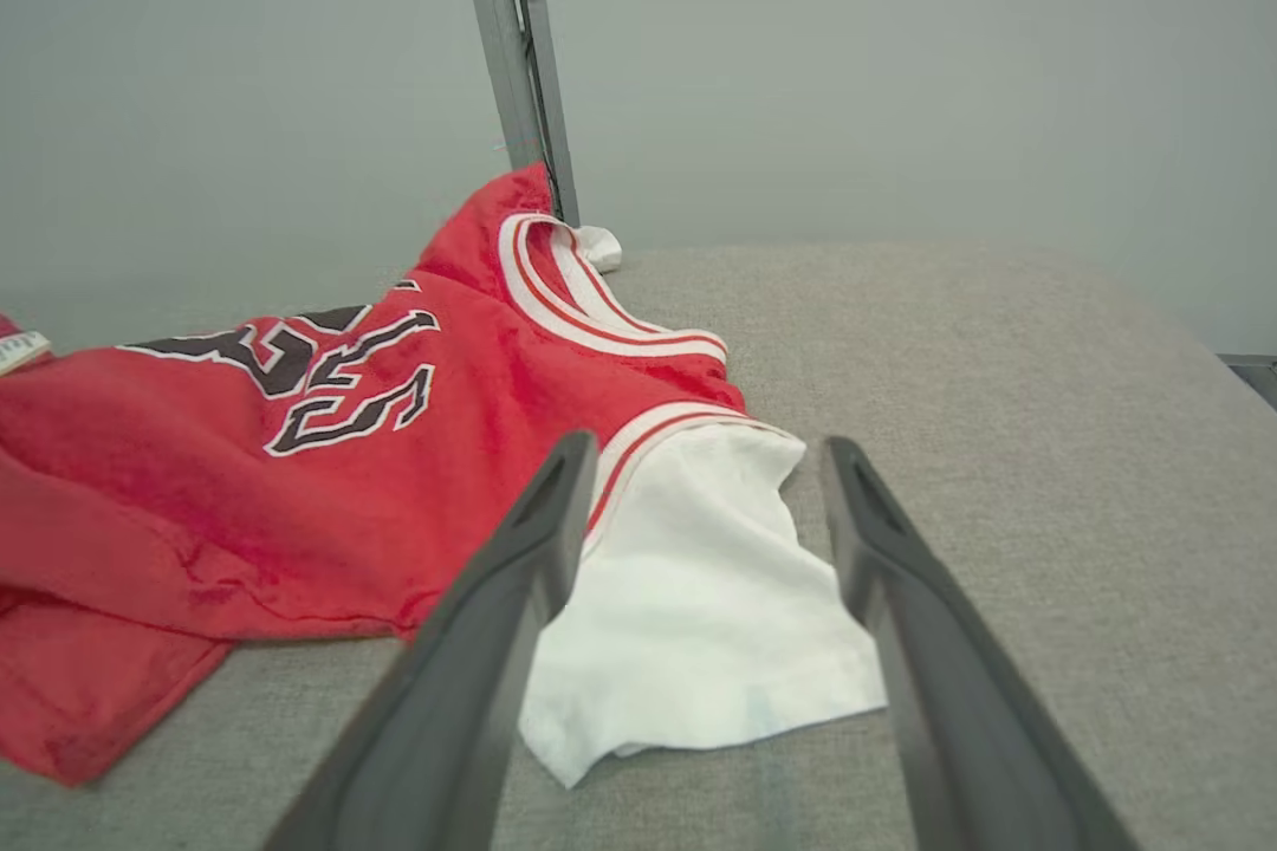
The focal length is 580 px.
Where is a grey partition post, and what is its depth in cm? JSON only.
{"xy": [519, 66], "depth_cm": 55.4}
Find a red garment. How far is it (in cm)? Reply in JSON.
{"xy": [246, 482], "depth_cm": 18.7}
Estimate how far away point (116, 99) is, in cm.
54.3
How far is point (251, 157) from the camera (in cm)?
59.1
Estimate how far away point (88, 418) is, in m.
0.183
